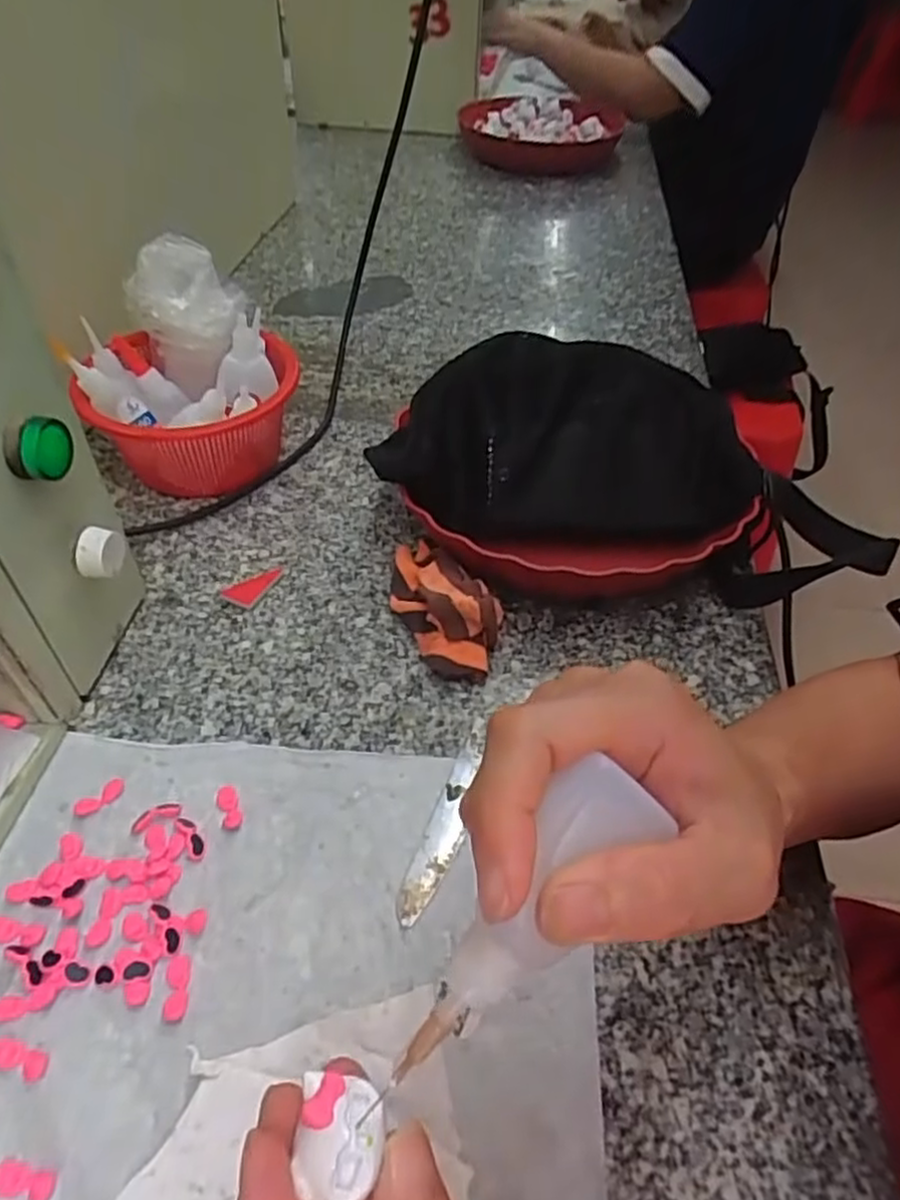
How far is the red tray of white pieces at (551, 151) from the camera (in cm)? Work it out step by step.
Edge pixels: (460, 136), (622, 136)
True size: about 23.8 cm
Size in pixels = 622 - 460 = 162 px
Focal length: about 730 px
Distance from the camera = focal length * true size / size in pixels = 730 * 23.8 / 162 = 107.2 cm
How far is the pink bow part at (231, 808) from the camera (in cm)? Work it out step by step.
Edge pixels: (225, 785), (233, 831)
True size: about 2.3 cm
Size in pixels = sqrt((233 - 225)^2 + (831 - 785)^2) = 47 px
Distance from the camera = focal length * true size / size in pixels = 730 * 2.3 / 47 = 35.7 cm
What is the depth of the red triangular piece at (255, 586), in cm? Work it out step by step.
Edge pixels: (220, 597), (282, 571)
True size: about 4.3 cm
Size in pixels = sqrt((282 - 220)^2 + (597 - 571)^2) = 67 px
Distance from the camera = focal length * true size / size in pixels = 730 * 4.3 / 67 = 46.9 cm
